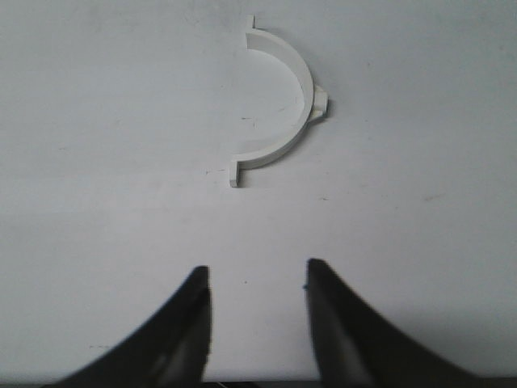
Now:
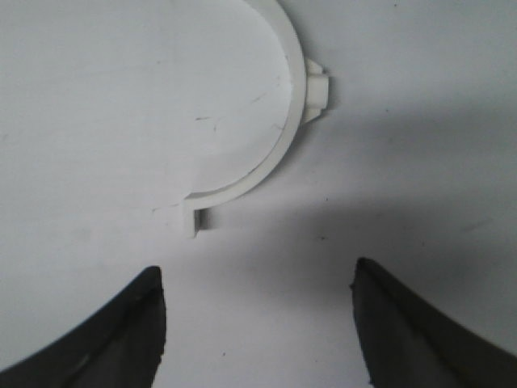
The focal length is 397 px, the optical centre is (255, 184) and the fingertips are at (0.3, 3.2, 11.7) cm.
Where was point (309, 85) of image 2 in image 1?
[315, 96]
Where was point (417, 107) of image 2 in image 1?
[387, 120]
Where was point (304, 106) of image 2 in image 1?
[312, 109]
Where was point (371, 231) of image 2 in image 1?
[358, 196]
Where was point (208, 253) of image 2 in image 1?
[241, 203]
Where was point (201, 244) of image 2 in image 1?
[237, 196]
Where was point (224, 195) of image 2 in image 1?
[258, 154]
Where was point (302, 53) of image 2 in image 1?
[312, 81]
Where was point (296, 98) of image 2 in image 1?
[306, 107]
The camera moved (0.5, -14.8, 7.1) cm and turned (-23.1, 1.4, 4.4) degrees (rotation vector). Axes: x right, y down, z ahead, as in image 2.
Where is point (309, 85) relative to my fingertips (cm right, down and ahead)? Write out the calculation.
In image 1: (315, 96)
Lens distortion: small
Corrected for the turn = (315, 96) rotated by (23.1, -1.4, -4.4) degrees = (301, -105)
Parallax in y = -105 - 85 = -190 px
Pixels from centre = -105 - 184 = -289 px
Depth = (focal length * move down - pixels from centre * move ahead) / parallax = (397 * (-14.8) - (-289) * 7.1) / (-190) = (-5875.6 - (-2051.9)) / (-190) = -3823.7 / (-190) = 20.1 cm
Right of the camera = (x - centre x) * depth / focal length = (309 - 255) * 20.1 / 397 = 2.7 cm
Down from the camera = (y - centre y) * depth / focal length = (85 - 184) * 20.1 / 397 = -5.0 cm
Offset = (right, down, depth) - fingertips = (2.7, -5.0, 20.1) - (0.3, 3.2, 11.7) = (2.4, -8.2, 8.4) cm
Would closing now pinch that exact spot? no
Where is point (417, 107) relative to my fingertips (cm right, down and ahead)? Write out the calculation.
In image 1: (387, 120)
Lens distortion: small
Corrected for the turn = (387, 120) rotated by (23.1, -1.4, -4.4) degrees = (385, -77)
Parallax in y = -77 - 107 = -184 px
Pixels from centre = -77 - 184 = -261 px
Depth = (focal length * move down - pixels from centre * move ahead) / parallax = (397 * (-14.8) - (-261) * 7.1) / (-184) = (-5875.6 - (-1853.1)) / (-184) = -4022.5 / (-184) = 21.9 cm
Right of the camera = (x - centre x) * depth / focal length = (417 - 255) * 21.9 / 397 = 8.9 cm
Down from the camera = (y - centre y) * depth / focal length = (107 - 184) * 21.9 / 397 = -4.2 cm
Offset = (right, down, depth) - fingertips = (8.9, -4.2, 21.9) - (0.3, 3.2, 11.7) = (8.6, -7.4, 10.2) cm
Would closing now pinch that exact spot? no
